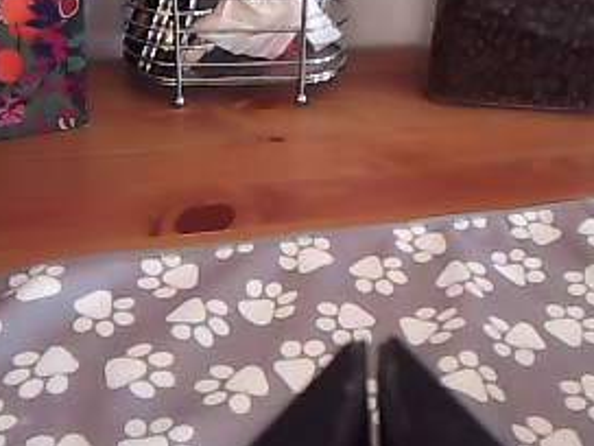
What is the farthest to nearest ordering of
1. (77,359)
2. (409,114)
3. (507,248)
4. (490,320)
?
(409,114), (507,248), (490,320), (77,359)

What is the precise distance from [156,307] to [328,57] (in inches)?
10.73

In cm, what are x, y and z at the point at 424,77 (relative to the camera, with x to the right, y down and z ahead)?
(9.8, -11.1, 74.5)

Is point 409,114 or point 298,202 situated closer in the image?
point 298,202

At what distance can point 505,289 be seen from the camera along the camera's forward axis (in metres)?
0.523

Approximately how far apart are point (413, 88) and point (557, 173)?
13.9 cm

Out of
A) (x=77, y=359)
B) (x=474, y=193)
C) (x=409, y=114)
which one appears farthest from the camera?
(x=409, y=114)

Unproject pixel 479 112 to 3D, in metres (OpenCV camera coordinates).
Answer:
(0.131, -0.079, 0.701)

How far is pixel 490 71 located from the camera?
69.0 centimetres

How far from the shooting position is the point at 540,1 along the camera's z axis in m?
0.659

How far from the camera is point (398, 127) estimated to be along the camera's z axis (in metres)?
0.674

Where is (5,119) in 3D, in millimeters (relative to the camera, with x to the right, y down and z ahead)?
(-180, -64, 616)

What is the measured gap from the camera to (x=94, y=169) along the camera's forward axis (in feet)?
1.977

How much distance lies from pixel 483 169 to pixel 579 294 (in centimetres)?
13.3

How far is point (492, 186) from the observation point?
24.34 inches

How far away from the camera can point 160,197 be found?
1.909ft

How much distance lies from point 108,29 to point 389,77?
211 millimetres

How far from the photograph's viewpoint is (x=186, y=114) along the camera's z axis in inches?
26.32

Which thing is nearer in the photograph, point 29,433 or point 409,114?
point 29,433

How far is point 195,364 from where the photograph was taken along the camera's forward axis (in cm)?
46.3

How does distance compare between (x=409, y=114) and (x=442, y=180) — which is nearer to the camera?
(x=442, y=180)

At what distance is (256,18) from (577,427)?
13.57 inches

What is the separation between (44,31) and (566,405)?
1.201 ft
